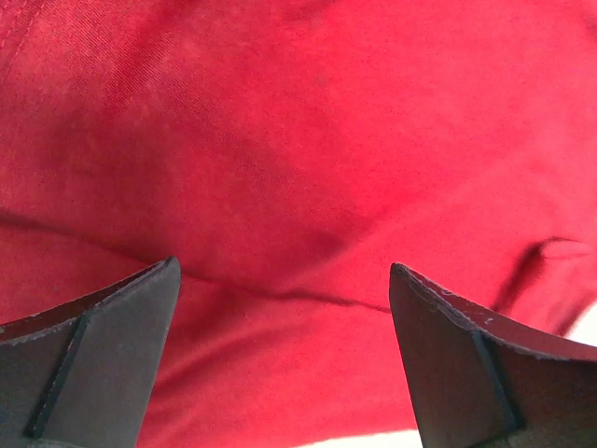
> checking depth order, point [460, 268] or point [197, 167] nearer the camera?
A: point [460, 268]
B: point [197, 167]
B
> Point [357, 112] or point [118, 46], which one's closer?
A: point [118, 46]
B: point [357, 112]
A
> how far is it point [437, 390] to point [357, 112]
A: 23.7 centimetres
B: 12.7 centimetres
C: 3.7 centimetres
D: 6.8 centimetres
B
> How much distance separates the camera from point [422, 94]?
A: 90.8 centimetres
B: 19.3 centimetres
C: 32.3 centimetres
D: 54.1 centimetres
B
> Quick one: depth of point [386, 274]?
A: 33.7 centimetres
B: 23.4 centimetres
C: 16.3 centimetres
B
